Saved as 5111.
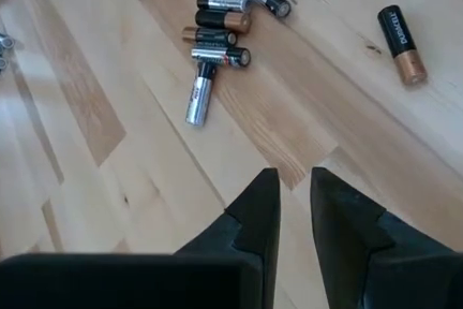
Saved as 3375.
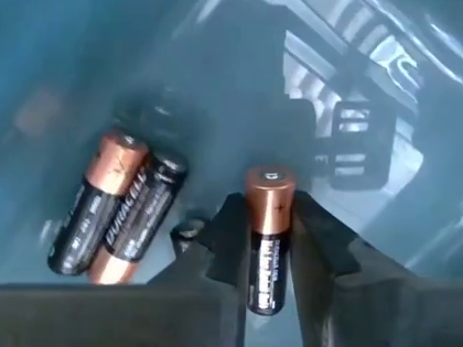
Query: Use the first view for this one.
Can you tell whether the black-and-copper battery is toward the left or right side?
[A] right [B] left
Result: A
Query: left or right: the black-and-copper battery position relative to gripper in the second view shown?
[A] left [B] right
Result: A
